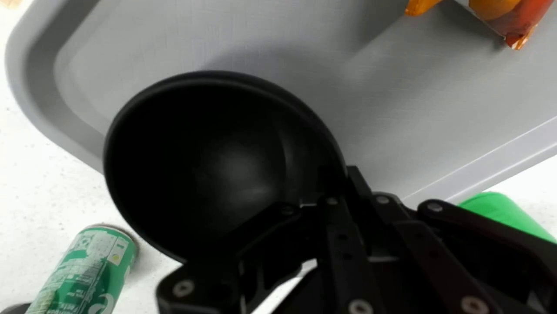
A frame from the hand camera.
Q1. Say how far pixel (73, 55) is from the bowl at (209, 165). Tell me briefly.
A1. Straight-line distance, pixel (73, 55) to the bowl at (209, 165): 113 millimeters.

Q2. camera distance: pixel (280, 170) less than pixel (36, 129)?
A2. yes

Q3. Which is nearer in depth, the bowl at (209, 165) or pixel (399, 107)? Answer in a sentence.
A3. Comparing how far the bowl at (209, 165) and pixel (399, 107) are from the camera, the nearer is the bowl at (209, 165).

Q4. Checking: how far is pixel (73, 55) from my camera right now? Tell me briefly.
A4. In camera coordinates, pixel (73, 55) has a depth of 205 millimeters.

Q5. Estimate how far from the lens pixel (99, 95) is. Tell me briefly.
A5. Pixel (99, 95) lies at roughly 221 millimeters from the camera.

